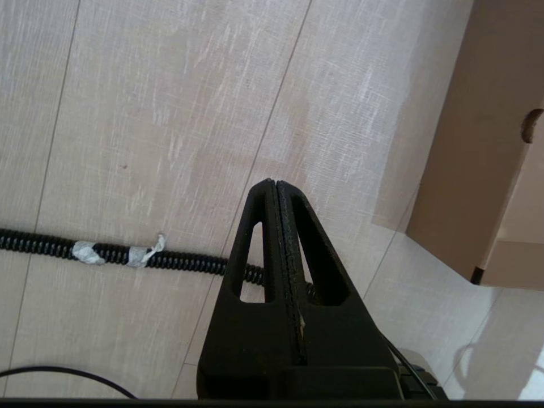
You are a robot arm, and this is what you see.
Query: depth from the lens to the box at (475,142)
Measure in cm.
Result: 37.8 centimetres
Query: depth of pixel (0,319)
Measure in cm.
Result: 39.7 centimetres
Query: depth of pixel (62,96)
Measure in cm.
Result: 34.2 centimetres
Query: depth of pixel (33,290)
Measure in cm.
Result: 39.6 centimetres
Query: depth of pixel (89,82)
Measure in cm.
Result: 34.4 centimetres
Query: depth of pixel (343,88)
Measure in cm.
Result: 40.0 centimetres
